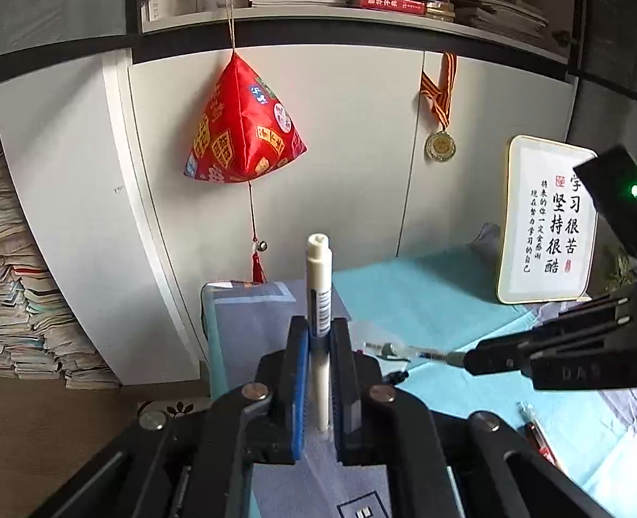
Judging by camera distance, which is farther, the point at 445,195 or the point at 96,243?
the point at 445,195

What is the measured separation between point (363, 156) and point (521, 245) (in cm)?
34.0

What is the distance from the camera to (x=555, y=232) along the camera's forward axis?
1.318ft

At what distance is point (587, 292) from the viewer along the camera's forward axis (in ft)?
1.99

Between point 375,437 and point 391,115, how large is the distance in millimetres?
605

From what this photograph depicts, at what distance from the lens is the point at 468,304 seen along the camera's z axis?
43.4 cm

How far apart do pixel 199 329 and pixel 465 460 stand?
0.81 meters

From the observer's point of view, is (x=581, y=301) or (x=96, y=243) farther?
(x=96, y=243)

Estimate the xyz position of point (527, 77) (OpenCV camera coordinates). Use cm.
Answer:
(49.2, -42.1, 58.0)

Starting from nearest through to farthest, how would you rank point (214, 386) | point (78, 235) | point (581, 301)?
point (214, 386)
point (581, 301)
point (78, 235)

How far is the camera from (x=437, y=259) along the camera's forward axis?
51.3cm

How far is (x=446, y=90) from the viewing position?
0.56 m

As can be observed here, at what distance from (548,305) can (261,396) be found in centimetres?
50.5

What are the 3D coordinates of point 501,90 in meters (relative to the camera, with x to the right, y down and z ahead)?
(0.410, -0.371, 0.591)

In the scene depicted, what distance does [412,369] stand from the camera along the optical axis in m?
0.35

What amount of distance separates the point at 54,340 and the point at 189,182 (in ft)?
2.11

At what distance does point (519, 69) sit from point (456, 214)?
0.40 m

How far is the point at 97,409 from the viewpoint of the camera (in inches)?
29.82

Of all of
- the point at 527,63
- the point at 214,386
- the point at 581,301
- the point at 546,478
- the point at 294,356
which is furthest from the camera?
the point at 527,63

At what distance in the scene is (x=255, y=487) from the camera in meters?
0.25

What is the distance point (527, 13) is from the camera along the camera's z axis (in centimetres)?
57.3

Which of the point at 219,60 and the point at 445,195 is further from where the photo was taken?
the point at 445,195

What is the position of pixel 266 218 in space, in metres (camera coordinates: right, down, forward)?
(-0.102, -0.079, 0.645)
